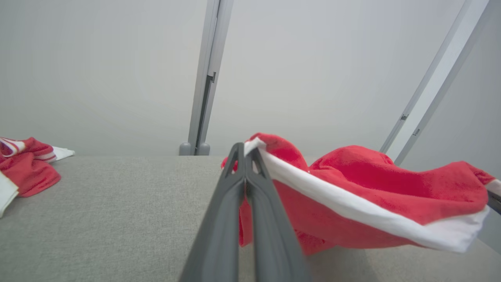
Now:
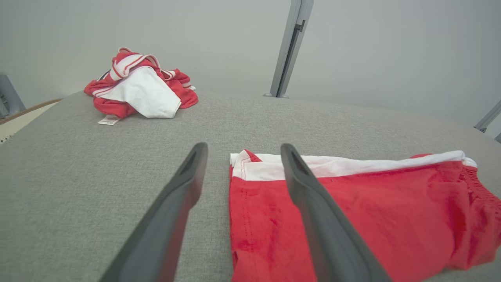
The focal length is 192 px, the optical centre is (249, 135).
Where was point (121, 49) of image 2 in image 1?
out of view
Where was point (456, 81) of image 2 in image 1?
[356, 121]
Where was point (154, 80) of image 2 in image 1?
out of view
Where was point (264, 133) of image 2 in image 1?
[140, 225]
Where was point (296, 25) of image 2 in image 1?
[208, 76]
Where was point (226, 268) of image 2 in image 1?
out of view
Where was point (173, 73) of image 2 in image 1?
[20, 146]
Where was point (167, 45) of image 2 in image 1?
[50, 95]
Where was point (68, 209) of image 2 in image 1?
out of view
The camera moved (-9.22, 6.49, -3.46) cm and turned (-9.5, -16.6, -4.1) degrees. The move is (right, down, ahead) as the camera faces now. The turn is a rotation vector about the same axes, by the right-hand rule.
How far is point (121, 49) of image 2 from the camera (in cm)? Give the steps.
Match in image 1: out of view, so can't triangulate
Estimated depth ≈ 35.3 cm
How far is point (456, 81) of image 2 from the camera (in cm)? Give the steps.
Match in image 1: (356, 121)
Lens distortion: too large to triangulate
Estimated depth ≈ 73.7 cm
